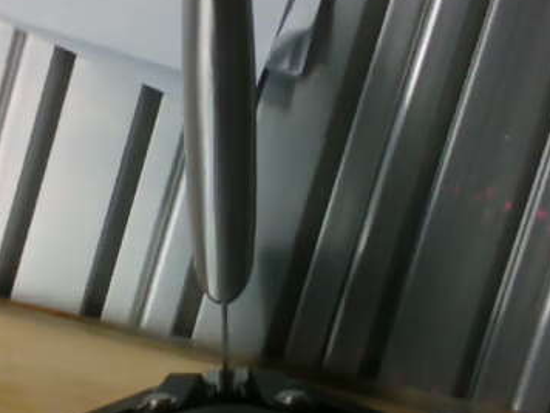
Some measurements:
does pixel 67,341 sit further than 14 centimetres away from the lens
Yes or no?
yes
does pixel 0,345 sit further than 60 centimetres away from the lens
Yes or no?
no
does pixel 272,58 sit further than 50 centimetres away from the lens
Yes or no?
no
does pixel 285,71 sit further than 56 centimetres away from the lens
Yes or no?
no
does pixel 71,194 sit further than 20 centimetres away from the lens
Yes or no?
yes
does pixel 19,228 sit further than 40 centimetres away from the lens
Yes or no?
no
